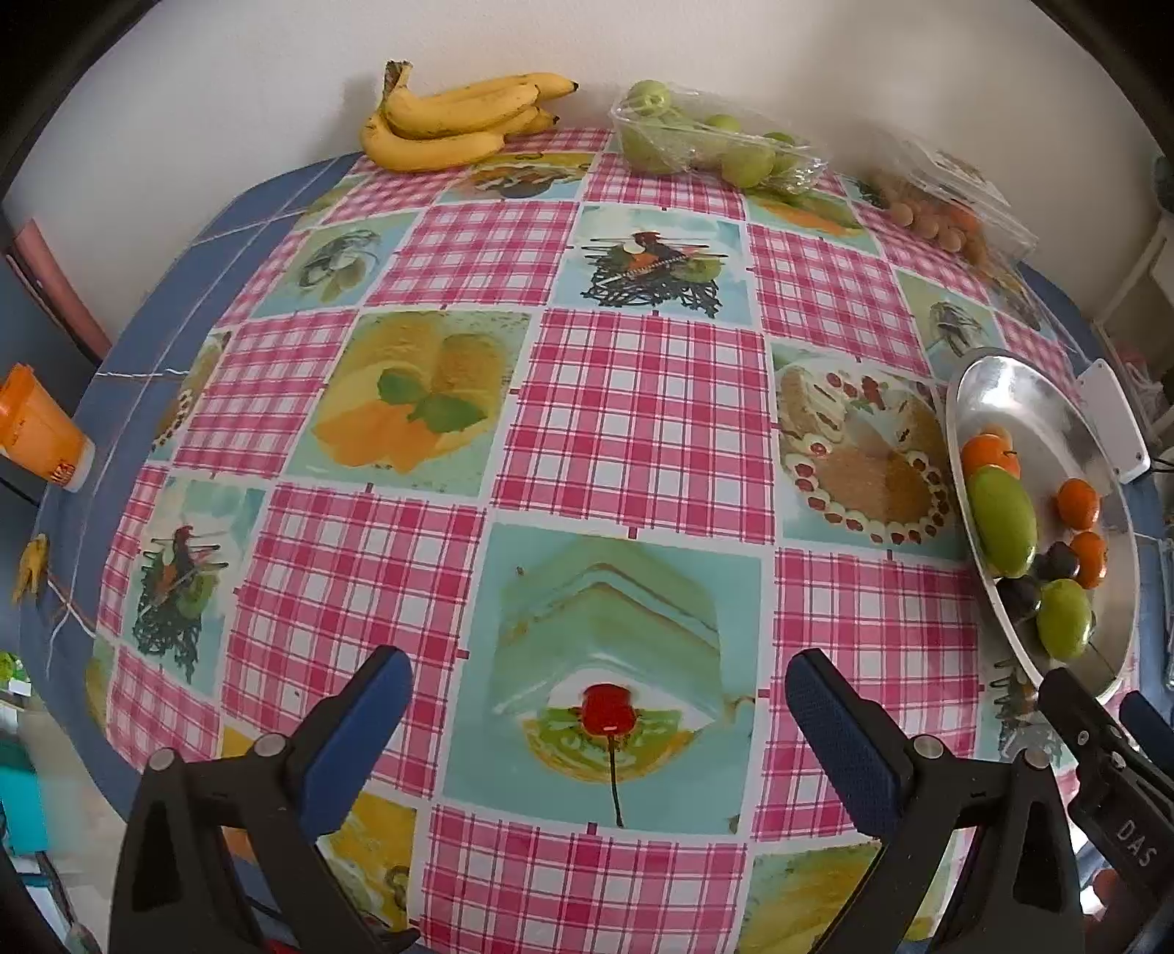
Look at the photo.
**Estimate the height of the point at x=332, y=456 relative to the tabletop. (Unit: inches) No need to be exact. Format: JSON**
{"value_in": 0}

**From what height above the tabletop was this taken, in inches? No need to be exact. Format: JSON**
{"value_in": 7}

